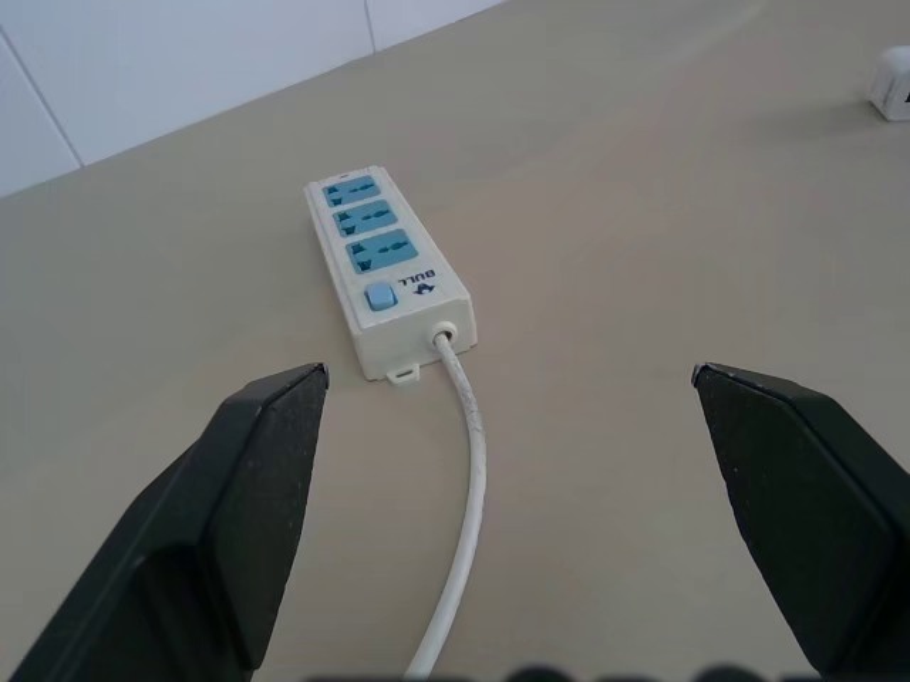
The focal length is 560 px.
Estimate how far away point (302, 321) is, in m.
0.32
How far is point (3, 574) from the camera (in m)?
0.23
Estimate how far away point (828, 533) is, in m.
0.07
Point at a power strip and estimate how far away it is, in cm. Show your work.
Position in the image: (403, 294)
Endpoints: (336, 291), (441, 255)
Span in the image = √((441 − 336)² + (291 − 255)²) = 111 px
True span ≈ 5.4 cm
Depth = focal length × true span / span in the image = 560 × 5.4 / 111 = 27.2 cm
